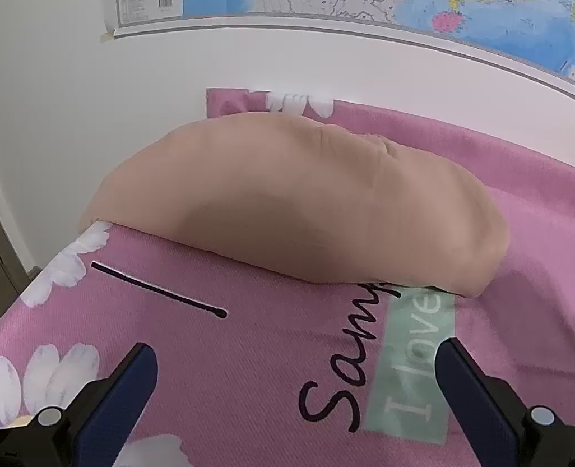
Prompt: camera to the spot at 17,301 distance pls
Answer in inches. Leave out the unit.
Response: 7.6

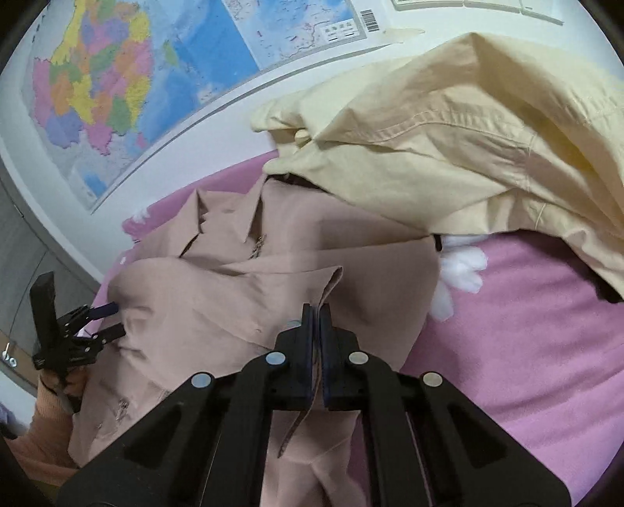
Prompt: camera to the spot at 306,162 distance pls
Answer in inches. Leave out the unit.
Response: 7.9

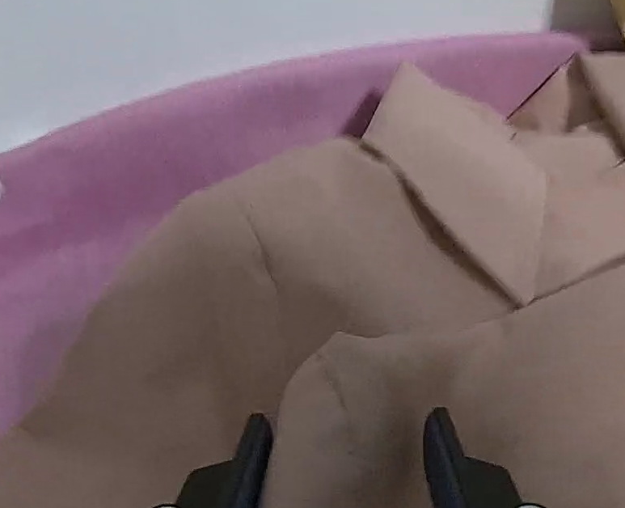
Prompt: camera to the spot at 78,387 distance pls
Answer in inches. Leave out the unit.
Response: 5.9

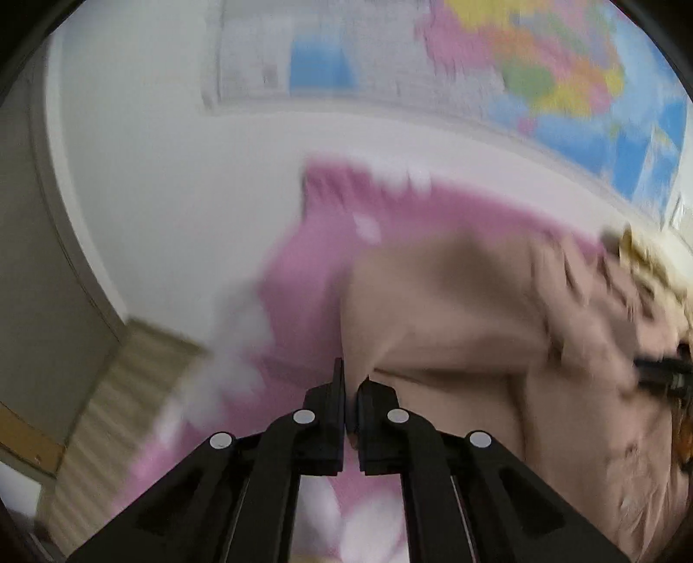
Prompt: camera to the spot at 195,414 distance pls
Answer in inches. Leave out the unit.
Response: 5.4

